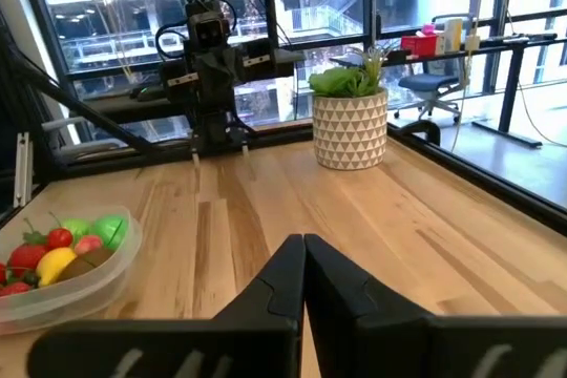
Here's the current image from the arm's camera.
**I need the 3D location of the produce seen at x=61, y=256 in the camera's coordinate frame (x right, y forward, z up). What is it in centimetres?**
(-22.3, 35.5, -6.8)

